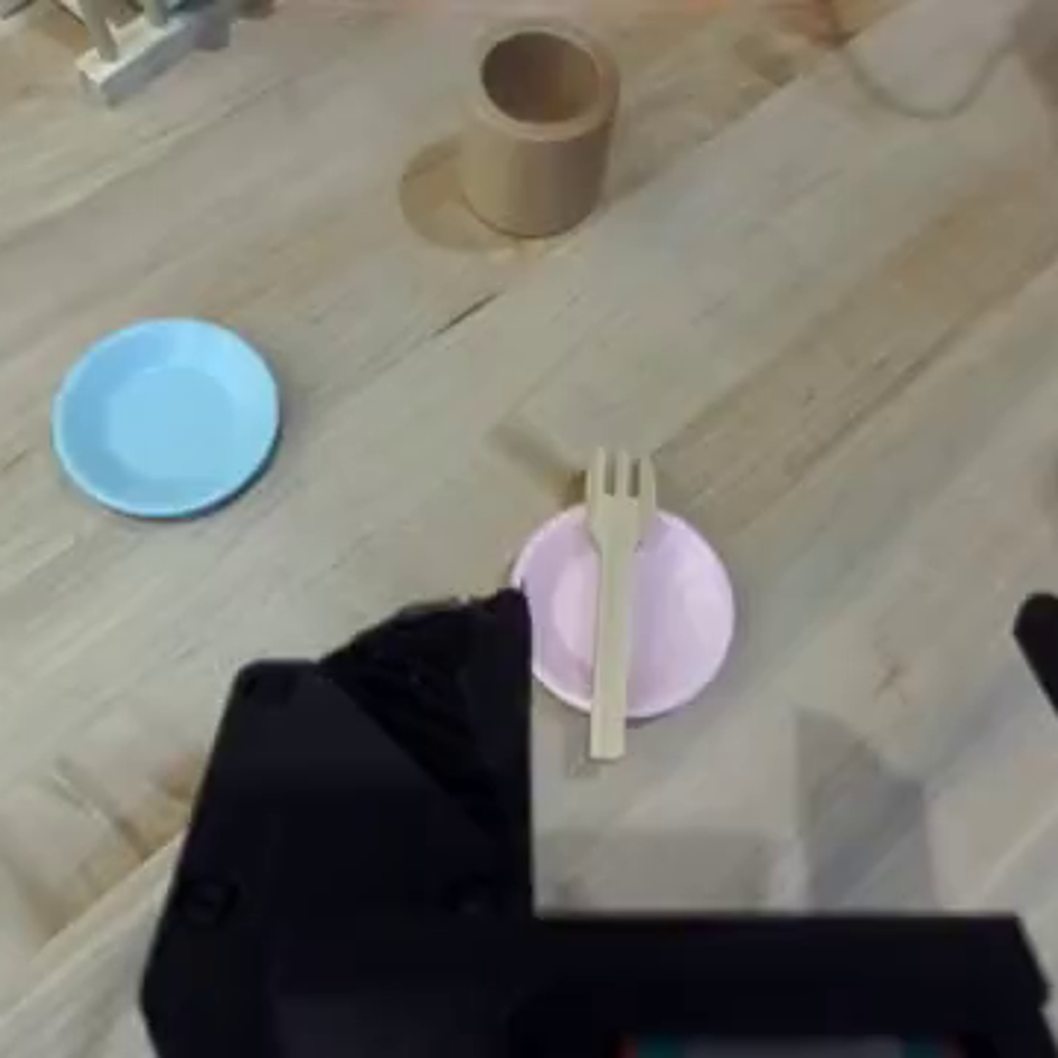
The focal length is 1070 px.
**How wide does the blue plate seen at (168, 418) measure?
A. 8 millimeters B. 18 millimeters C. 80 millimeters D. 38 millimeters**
C

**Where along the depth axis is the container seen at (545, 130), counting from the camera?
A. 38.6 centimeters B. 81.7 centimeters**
A

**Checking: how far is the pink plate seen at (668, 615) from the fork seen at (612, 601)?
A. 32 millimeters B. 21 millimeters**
B

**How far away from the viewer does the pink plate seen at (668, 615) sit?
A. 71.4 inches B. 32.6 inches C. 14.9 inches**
C

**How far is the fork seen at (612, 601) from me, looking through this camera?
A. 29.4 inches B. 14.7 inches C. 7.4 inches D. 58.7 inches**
B

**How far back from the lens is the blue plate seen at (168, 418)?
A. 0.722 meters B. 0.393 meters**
B

